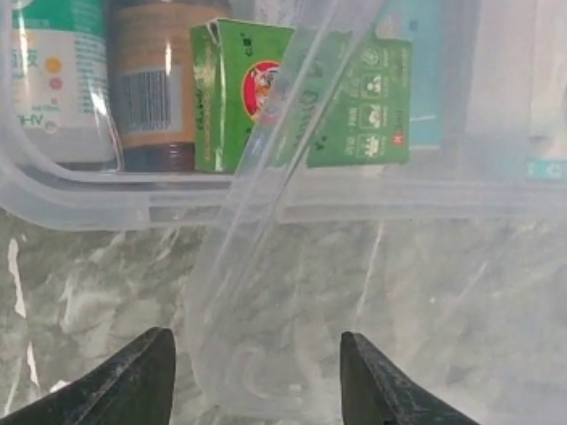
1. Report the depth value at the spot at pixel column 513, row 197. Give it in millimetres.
~199 millimetres
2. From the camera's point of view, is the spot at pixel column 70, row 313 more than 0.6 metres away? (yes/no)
No
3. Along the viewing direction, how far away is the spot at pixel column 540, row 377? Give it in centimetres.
~40.3 centimetres
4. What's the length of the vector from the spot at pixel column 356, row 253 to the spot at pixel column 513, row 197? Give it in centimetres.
~13.0 centimetres
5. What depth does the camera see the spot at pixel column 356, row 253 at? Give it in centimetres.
~32.2 centimetres
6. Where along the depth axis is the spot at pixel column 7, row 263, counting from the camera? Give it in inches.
~9.4 inches
